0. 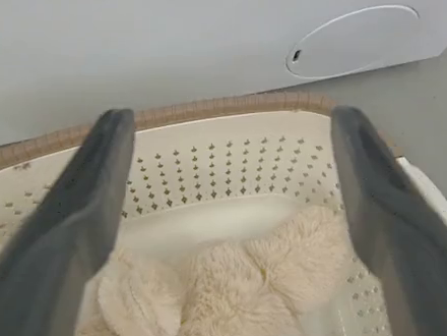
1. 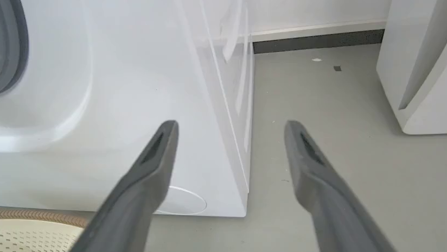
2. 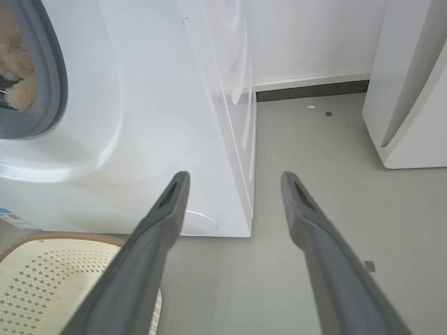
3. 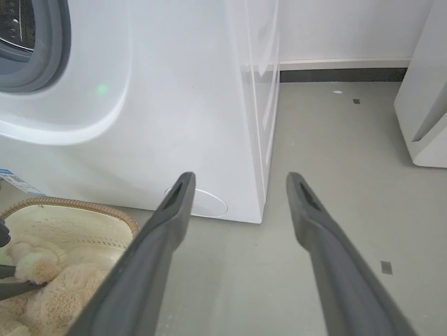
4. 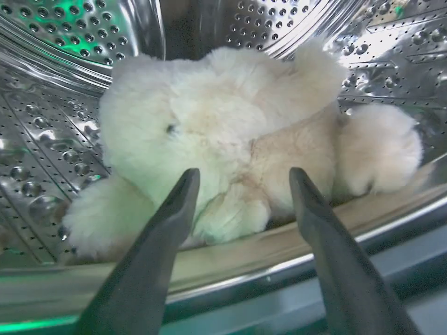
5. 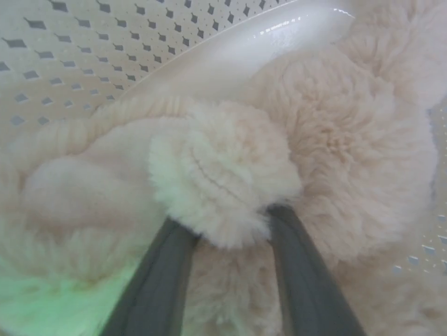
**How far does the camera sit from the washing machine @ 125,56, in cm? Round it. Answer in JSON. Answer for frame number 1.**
{"result_cm": 22}

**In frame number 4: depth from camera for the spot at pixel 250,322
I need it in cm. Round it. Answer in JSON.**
{"result_cm": 11}

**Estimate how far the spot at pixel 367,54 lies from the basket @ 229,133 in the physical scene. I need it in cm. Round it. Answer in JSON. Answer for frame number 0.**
{"result_cm": 17}

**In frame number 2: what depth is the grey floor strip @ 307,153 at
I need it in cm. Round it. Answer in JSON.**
{"result_cm": 61}

